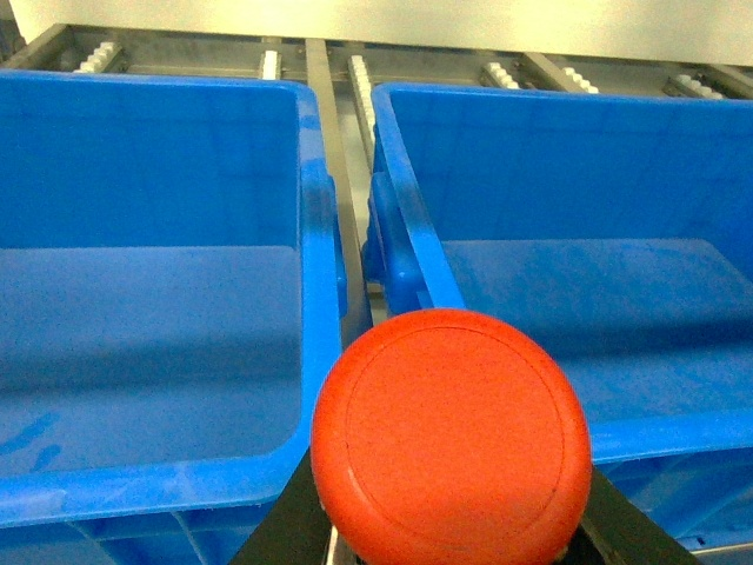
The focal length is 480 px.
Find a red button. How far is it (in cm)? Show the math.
Location: (451, 452)
Opposite edges: (313, 437), (587, 437)
Span in pixels = 587 - 313 = 274 px
True span ≈ 3.6 cm
Depth = focal length · true span / span in pixels = 480 · 3.6 / 274 = 6.3 cm
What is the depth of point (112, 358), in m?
0.36
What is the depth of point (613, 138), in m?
0.43
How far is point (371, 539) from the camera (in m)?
0.06
